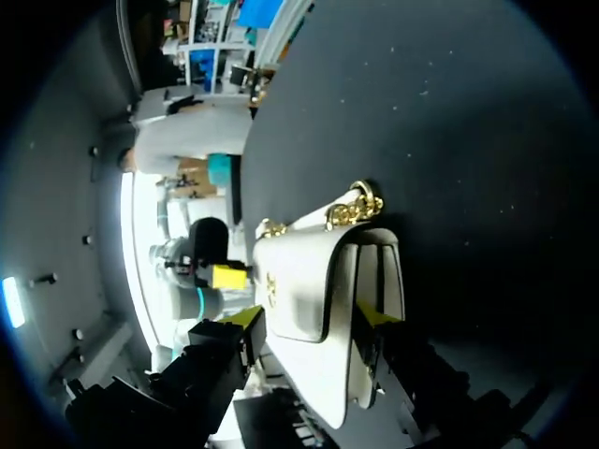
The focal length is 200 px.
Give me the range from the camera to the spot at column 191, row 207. I'd say 217.1 centimeters.
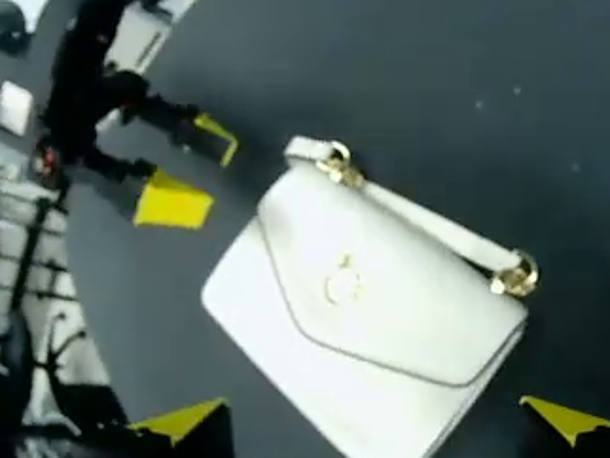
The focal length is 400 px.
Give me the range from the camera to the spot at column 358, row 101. I'd say 34.4 centimeters.
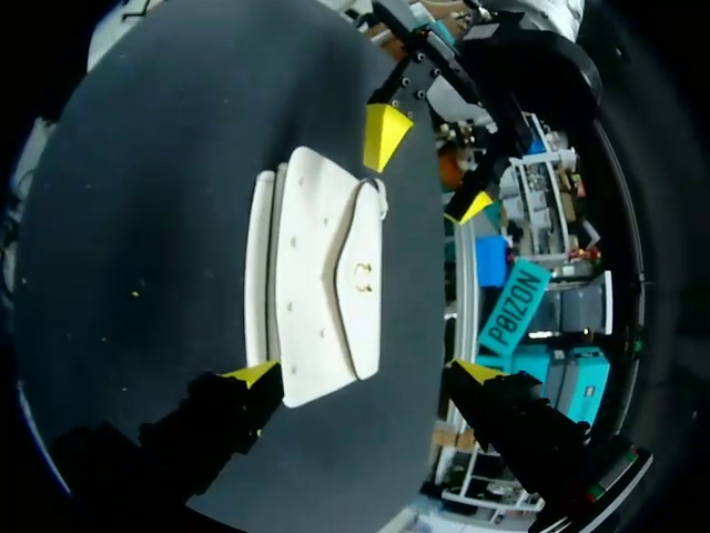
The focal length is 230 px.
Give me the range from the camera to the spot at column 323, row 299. I'd say 18.0 centimeters.
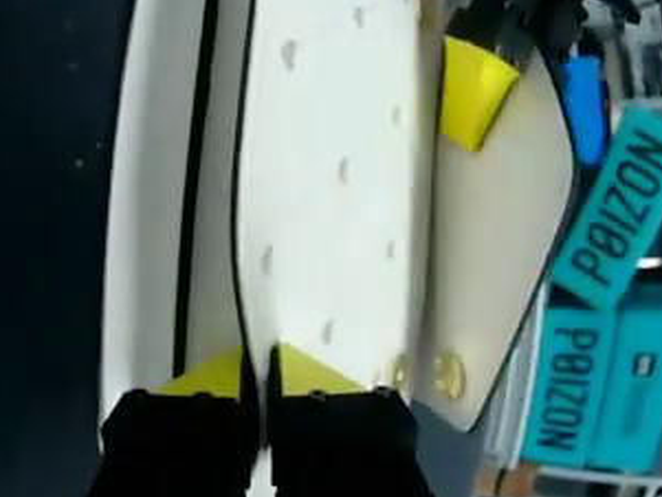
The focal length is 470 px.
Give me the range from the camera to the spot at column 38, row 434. I'd say 10.3 centimeters.
